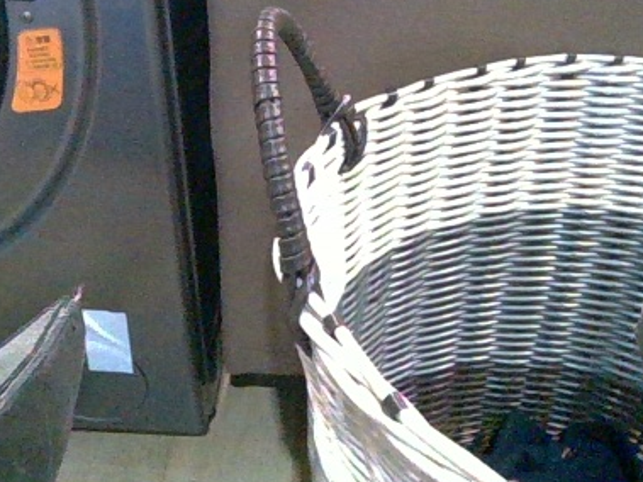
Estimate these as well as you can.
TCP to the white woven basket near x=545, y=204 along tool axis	34.0 centimetres
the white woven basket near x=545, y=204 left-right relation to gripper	right
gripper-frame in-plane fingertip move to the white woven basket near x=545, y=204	right 17.9 centimetres; down 20.9 centimetres
